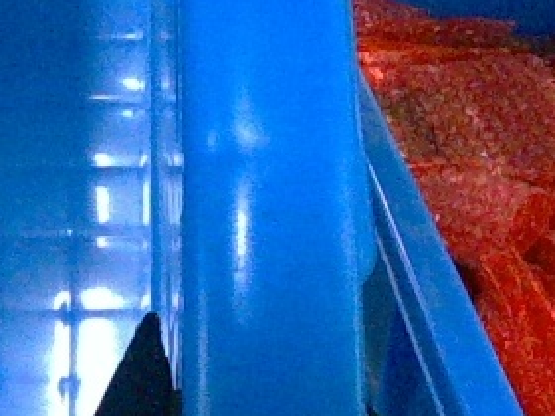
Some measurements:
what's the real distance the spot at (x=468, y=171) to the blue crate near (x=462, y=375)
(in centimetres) approximately 22.6 centimetres
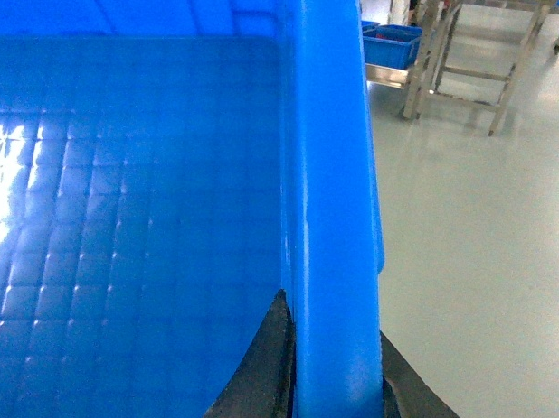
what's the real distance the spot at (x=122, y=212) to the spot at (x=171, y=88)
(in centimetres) approximately 9.6 centimetres
